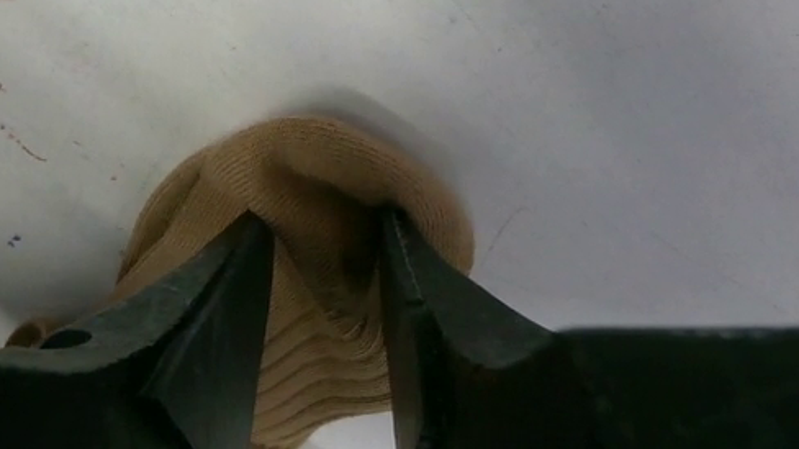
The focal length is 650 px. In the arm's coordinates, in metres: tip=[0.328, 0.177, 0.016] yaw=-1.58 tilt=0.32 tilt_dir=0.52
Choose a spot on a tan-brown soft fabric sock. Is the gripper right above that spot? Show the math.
Tan-brown soft fabric sock: at (310, 174)
Where the gripper would land: (324, 217)
Error right in the image ≈ -0.002 m
Error up in the image ≈ 0.013 m
Image right, in the arm's axes = (cos(yaw), sin(yaw)) = (cos(-1.58), sin(-1.58)) = (-0.009, -1.000)
Image up, in the arm's axes = (-sin(yaw), cos(yaw)) = (1.000, -0.009)
Move = error right × image right + error up × image up = -0.002 × (-0.009, -1.000) + 0.013 × (1.000, -0.009) = (0.013, 0.002) m
Goal = tip + move = (0.328, 0.177) + (0.013, 0.002) = (0.341, 0.179) m
Length of the move = √(0.013² + 0.002²) = 0.013 m
Lined up (within 0.02 m)? 0.013 < 0.02, so yes
